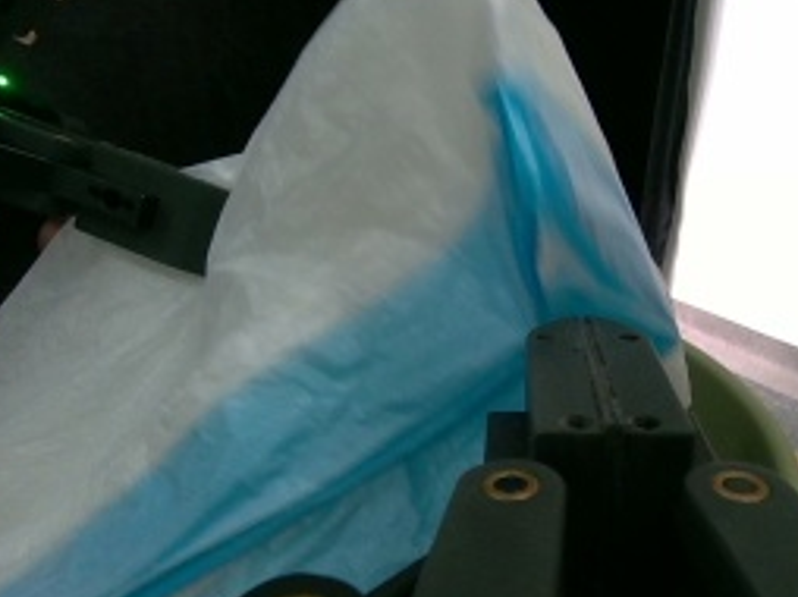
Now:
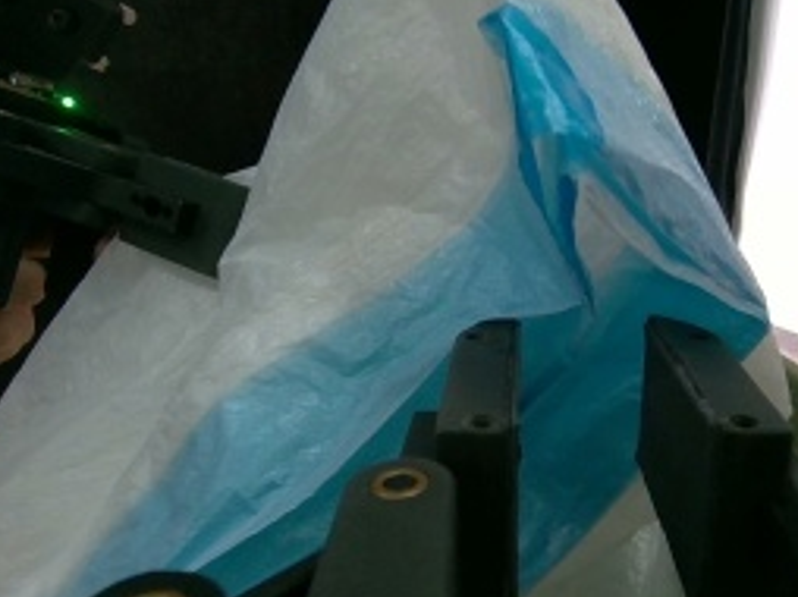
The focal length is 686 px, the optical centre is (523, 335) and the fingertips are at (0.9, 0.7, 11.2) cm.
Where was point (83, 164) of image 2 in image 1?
[37, 155]
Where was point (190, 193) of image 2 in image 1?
[148, 186]
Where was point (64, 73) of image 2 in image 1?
out of view
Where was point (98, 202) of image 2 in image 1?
[55, 193]
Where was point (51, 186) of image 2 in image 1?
[4, 176]
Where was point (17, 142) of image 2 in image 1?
out of view
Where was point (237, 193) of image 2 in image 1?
[204, 191]
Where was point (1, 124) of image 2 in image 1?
out of view
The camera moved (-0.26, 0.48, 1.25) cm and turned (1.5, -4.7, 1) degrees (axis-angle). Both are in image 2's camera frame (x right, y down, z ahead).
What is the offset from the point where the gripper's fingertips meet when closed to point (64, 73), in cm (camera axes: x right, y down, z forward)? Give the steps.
Same point in image 1: out of view, so can't triangulate
Estimated depth ≈ 20.5 cm
Right of the camera ≈ -13.9 cm
Down from the camera ≈ -7.9 cm
From the fingertips = (right, down, depth) − fingertips = (-13.9, -7.9, 20.5) − (0.9, 0.7, 11.2) = (-14.8, -8.6, 9.3) cm
Would the fingertips close on that exact spot? no
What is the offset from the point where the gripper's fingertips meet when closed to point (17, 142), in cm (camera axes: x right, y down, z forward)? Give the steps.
Same point in image 1: out of view, so can't triangulate
Estimated depth ≈ 16.0 cm
Right of the camera = (x − centre x) × depth ÷ focal length = (17 − 523) × 16.0 ÷ 686 = -11.8 cm
Down from the camera = (y − centre y) × depth ÷ focal length = (142 − 335) × 16.0 ÷ 686 = -4.5 cm
From the fingertips = (right, down, depth) − fingertips = (-11.8, -4.5, 16.0) − (0.9, 0.7, 11.2) = (-12.7, -5.2, 4.8) cm
Would the fingertips close on that exact spot? no
